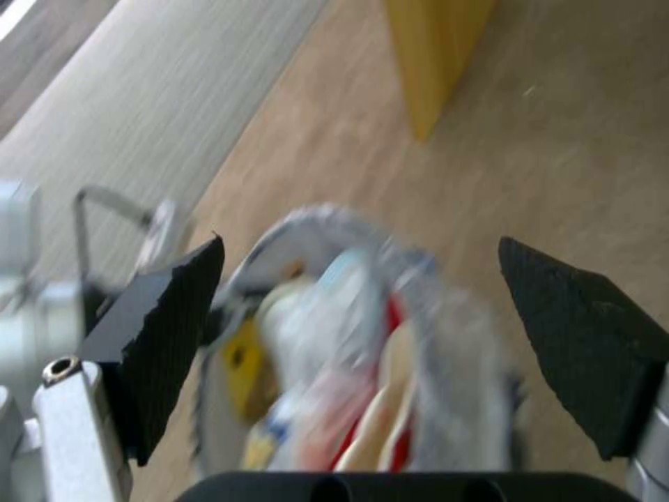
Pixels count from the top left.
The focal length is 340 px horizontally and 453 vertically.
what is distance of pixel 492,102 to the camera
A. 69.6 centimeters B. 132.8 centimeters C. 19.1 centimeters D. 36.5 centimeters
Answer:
A
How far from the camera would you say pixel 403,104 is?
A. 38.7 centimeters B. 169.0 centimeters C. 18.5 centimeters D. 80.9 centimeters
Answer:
D
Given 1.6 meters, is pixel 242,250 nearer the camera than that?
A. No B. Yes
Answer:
B
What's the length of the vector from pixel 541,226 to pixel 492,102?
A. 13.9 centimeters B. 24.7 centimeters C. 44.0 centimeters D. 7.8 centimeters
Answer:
B
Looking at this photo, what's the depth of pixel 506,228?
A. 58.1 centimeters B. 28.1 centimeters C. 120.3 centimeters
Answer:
A
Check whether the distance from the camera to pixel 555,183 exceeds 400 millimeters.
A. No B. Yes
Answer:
B
